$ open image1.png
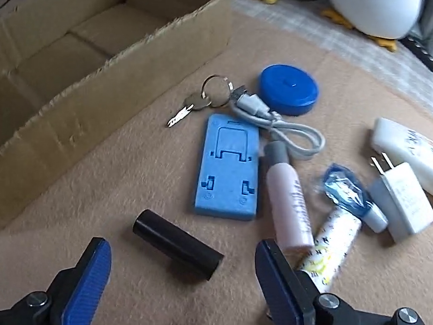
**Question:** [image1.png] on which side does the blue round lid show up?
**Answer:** Right

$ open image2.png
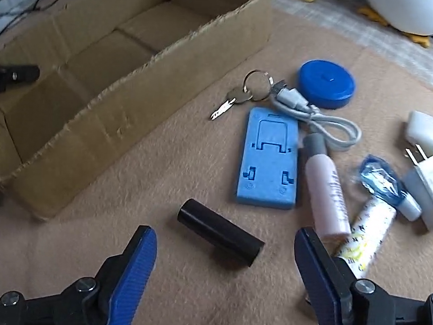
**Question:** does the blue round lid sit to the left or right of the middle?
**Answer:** Right

